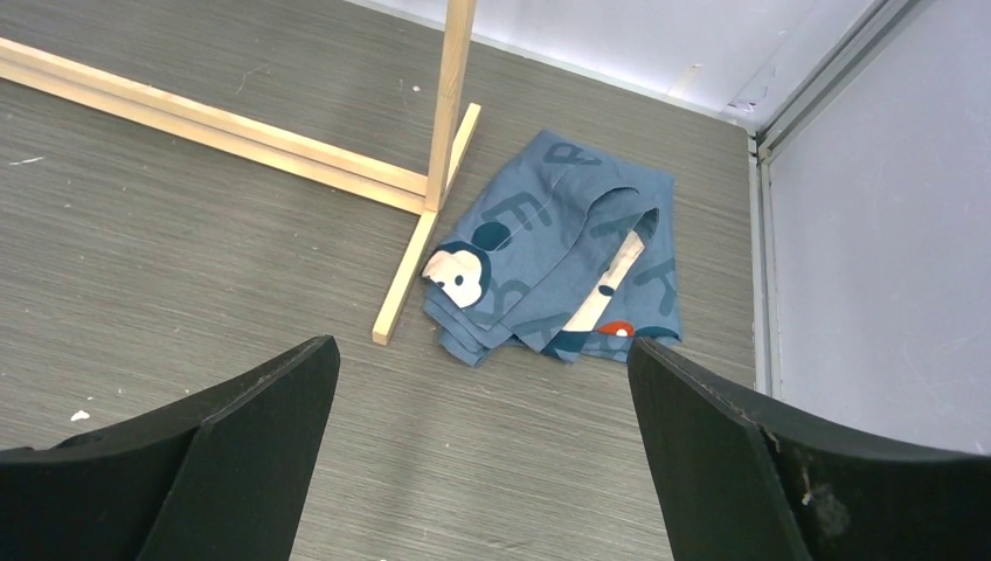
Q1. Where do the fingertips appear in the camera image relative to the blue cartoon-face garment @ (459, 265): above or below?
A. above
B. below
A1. B

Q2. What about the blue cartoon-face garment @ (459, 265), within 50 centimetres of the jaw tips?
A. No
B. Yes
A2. B

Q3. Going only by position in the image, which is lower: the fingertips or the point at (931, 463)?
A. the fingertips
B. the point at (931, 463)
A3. B

